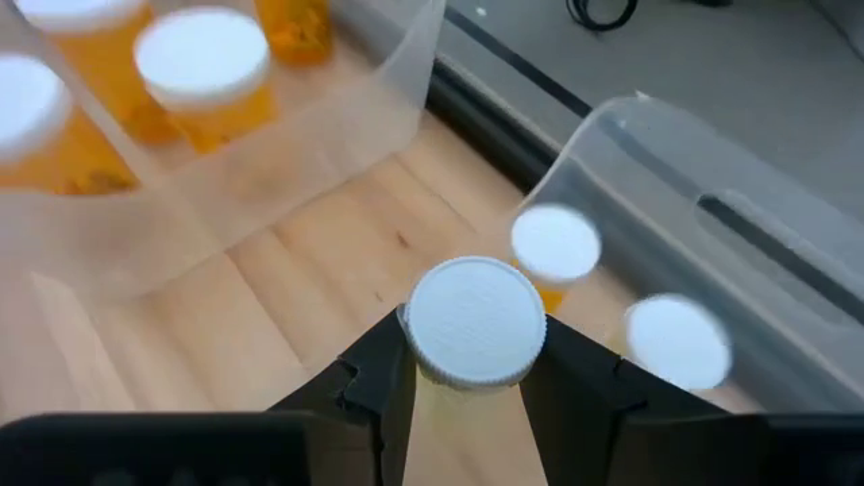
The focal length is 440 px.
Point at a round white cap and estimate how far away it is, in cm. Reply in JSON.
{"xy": [475, 317], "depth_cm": 8.3}
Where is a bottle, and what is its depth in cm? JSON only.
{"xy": [91, 27], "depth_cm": 16.6}
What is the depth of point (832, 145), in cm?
144.7
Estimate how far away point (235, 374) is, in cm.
16.8
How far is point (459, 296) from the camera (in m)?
0.085
